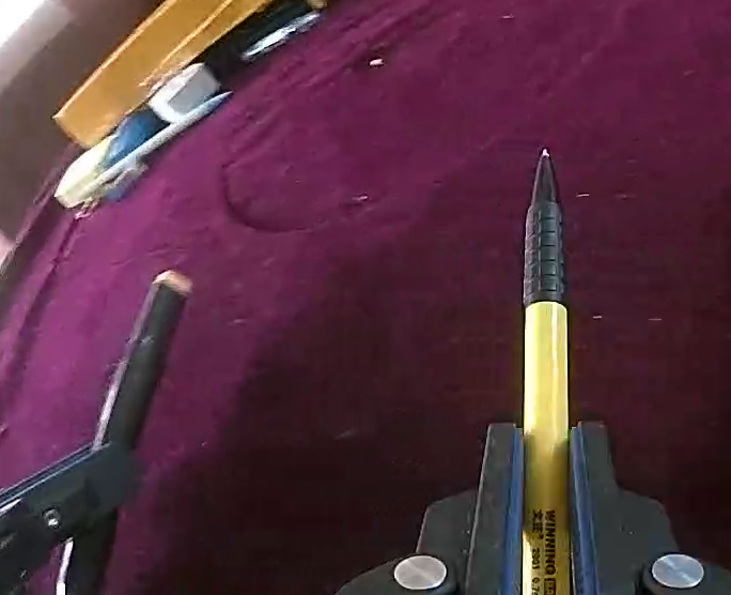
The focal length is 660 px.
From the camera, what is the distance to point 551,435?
0.111 meters

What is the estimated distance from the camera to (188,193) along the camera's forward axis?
0.354 m

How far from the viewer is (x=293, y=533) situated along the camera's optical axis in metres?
0.168

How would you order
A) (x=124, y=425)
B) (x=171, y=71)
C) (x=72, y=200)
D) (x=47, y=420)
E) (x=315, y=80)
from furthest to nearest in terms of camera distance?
(x=72, y=200) > (x=171, y=71) > (x=315, y=80) > (x=47, y=420) > (x=124, y=425)

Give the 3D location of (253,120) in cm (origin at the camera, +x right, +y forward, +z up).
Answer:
(-6.6, 36.2, 9.8)

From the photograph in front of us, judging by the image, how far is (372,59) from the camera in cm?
31.6

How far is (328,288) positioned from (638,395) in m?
0.117

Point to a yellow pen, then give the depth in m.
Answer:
[546, 369], 0.121 m

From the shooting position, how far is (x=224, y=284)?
0.876 feet

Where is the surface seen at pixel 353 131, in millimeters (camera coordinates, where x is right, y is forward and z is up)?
(-7, 279, 71)

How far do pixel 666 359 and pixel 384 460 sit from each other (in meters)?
0.074

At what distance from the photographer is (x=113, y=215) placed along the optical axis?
422 mm

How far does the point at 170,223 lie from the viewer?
0.346 meters

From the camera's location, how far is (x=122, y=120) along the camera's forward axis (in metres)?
0.486

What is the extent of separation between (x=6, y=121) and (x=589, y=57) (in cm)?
147.3

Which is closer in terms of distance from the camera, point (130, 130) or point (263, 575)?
point (263, 575)

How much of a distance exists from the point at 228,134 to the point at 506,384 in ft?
0.898

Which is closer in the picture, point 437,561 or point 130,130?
point 437,561
